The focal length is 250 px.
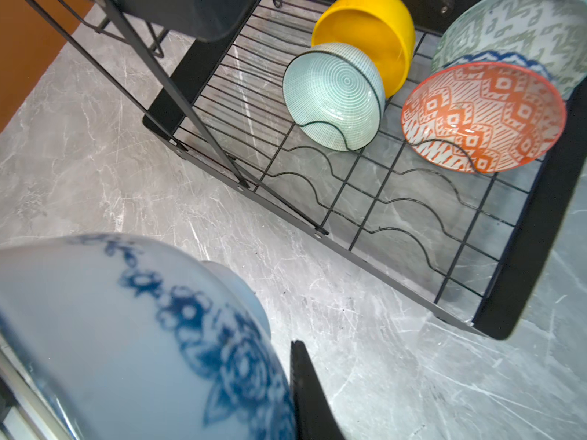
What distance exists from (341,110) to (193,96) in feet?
0.68

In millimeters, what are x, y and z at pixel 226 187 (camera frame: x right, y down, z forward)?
(-92, -41, 330)

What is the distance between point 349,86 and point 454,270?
213mm

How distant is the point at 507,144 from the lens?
252 millimetres

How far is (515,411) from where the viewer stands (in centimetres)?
24.5

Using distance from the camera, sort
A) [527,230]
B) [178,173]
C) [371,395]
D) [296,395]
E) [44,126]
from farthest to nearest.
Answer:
[44,126], [178,173], [371,395], [527,230], [296,395]

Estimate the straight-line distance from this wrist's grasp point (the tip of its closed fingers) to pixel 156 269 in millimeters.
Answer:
60

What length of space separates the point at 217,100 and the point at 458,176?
332 mm

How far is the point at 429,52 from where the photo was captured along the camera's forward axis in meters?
0.32

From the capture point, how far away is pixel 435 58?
27.1 cm

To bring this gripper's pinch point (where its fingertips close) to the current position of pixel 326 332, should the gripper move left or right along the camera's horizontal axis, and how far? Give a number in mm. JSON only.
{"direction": "right", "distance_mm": 43}

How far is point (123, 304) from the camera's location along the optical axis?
4.4 cm

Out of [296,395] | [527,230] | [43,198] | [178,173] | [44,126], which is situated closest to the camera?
[296,395]

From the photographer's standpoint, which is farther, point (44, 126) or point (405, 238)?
point (44, 126)

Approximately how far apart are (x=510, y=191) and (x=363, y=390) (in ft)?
0.82

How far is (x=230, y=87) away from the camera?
36.2 centimetres

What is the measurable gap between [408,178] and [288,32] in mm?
271

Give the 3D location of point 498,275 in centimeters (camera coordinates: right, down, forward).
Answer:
(18.6, 4.8, 24.4)

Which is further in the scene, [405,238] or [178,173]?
[178,173]

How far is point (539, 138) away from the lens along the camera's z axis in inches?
8.76

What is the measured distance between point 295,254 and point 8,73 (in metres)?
0.63

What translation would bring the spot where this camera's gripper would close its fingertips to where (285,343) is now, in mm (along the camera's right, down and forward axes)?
(-1, 81, 184)

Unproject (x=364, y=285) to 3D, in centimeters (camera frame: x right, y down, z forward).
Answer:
(7.7, 6.7, 28.2)

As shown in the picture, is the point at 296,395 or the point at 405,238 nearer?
the point at 296,395

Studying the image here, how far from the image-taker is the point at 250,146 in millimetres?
324

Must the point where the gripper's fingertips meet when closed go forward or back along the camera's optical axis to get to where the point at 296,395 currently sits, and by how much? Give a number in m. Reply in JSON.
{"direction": "back", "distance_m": 0.025}

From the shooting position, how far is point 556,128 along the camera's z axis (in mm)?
203
